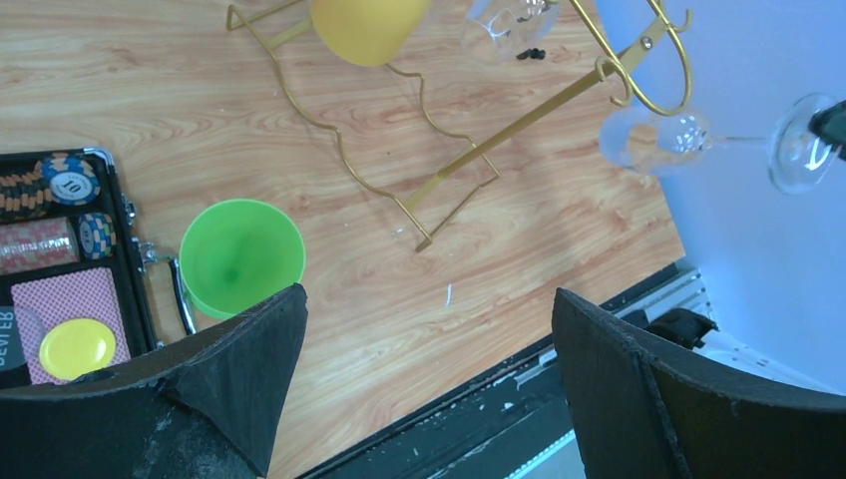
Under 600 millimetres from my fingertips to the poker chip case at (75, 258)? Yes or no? Yes.
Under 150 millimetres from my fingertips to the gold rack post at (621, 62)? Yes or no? No.
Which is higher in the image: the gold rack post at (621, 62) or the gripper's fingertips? The gold rack post at (621, 62).
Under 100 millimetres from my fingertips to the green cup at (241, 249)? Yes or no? No.
